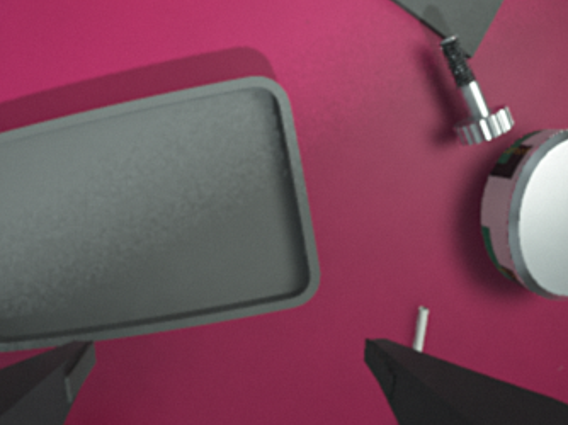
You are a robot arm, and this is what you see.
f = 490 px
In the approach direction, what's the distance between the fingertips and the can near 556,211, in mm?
69 mm
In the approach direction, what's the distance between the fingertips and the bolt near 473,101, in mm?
83 mm
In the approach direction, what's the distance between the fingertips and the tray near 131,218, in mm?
102 mm
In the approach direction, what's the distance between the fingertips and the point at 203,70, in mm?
103 mm
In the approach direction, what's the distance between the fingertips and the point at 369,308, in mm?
106 mm
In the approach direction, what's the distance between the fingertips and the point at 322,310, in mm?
106 mm
